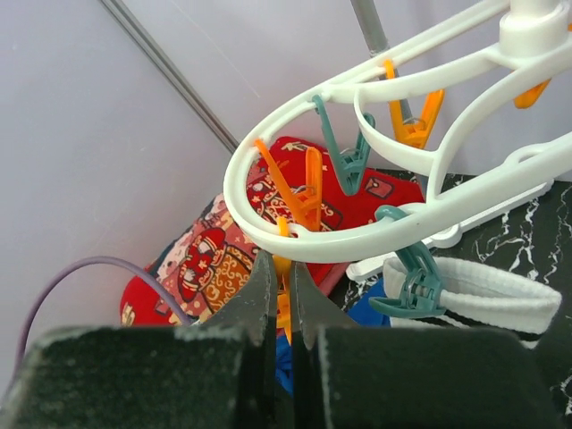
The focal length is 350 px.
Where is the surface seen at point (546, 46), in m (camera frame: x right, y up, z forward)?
(0.113, 0.076, 0.152)

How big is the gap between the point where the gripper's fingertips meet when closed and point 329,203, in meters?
0.507

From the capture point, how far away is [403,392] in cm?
3.0

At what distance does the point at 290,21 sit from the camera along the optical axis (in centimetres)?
58.0

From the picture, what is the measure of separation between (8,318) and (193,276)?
0.431 metres

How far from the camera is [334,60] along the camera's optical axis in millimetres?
604

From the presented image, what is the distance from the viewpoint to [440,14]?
452 millimetres

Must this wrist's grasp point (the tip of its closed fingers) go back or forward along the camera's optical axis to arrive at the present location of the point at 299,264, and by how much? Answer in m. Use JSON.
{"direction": "back", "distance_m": 0.022}

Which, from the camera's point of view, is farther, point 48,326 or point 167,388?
point 48,326

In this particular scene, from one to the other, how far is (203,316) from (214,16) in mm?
560

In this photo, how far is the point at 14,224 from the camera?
71.5cm

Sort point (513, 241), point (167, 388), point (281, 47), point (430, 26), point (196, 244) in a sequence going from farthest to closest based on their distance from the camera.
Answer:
point (196, 244) > point (281, 47) > point (513, 241) > point (430, 26) > point (167, 388)

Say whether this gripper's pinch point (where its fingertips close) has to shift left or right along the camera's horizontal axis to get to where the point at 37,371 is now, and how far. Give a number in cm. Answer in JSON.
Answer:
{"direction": "left", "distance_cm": 2.1}

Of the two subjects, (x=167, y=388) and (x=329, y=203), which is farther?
(x=329, y=203)

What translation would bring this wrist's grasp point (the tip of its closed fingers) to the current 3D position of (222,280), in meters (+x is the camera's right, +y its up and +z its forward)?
(-0.119, -0.093, 0.488)

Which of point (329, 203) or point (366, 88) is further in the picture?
point (329, 203)

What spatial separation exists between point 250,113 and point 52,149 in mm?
450

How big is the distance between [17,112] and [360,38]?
0.676 metres

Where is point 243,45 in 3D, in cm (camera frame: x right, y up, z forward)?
(-9.1, 34.1, 68.5)

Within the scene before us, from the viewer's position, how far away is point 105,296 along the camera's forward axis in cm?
86.6

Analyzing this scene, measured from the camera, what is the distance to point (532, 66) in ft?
0.498

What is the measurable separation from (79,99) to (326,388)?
91.2 cm

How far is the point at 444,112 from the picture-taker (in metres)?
0.573

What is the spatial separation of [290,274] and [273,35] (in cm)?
61.4

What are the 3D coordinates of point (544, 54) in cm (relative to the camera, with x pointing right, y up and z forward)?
(11.3, 7.2, 15.3)

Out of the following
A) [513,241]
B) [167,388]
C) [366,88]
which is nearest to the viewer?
[167,388]

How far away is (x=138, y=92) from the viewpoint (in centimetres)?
84.8
